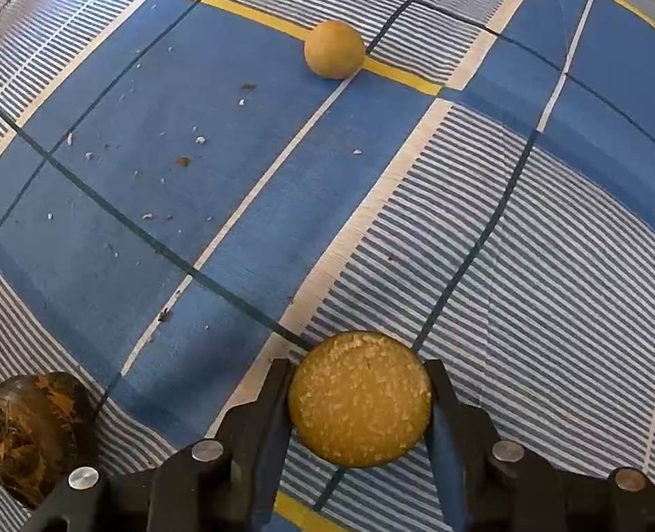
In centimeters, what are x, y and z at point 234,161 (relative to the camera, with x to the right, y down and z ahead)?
(-3.4, -3.8, 14.8)

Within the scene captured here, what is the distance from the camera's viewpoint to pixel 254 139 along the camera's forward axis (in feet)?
0.494

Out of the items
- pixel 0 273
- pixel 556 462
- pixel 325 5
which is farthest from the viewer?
pixel 325 5

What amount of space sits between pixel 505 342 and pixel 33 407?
0.498ft

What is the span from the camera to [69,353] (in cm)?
12.8

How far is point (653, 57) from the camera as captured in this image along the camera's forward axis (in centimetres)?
15.9

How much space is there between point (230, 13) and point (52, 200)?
0.118 m

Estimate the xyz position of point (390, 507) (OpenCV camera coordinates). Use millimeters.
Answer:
(18, 73, 111)

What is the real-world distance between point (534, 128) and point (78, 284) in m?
0.184

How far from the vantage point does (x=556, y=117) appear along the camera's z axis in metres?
0.148

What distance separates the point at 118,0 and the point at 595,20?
265 millimetres

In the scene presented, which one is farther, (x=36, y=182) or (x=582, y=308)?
(x=36, y=182)

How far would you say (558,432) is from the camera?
0.115 metres

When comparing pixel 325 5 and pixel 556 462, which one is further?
pixel 325 5

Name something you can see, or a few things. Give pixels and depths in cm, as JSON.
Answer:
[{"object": "dark fruit", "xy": [37, 435], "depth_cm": 9.6}, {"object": "round tan fruit", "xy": [360, 399], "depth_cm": 9.8}, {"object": "small tan ball-shaped fruit", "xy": [335, 50], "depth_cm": 14.4}]

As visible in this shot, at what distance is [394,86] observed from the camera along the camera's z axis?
0.154 m

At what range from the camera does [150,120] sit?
6.12 inches

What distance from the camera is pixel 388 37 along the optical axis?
162 millimetres
